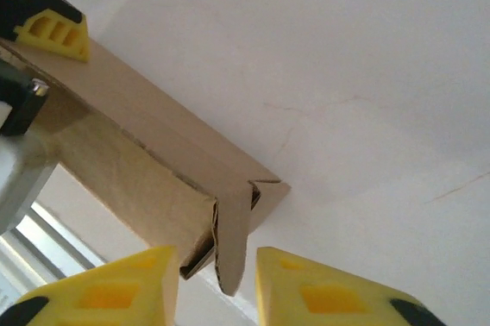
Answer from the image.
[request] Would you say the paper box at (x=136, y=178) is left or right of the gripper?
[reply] left
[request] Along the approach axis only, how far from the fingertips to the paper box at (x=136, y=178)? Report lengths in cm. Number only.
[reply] 6.8
